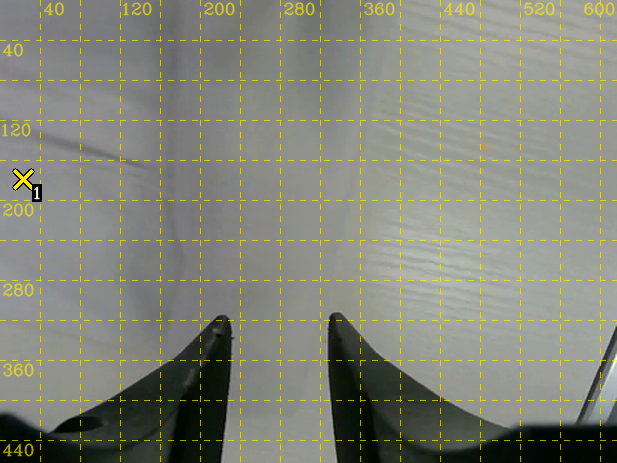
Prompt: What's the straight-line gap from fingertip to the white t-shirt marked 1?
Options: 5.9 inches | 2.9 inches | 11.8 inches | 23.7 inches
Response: 5.9 inches

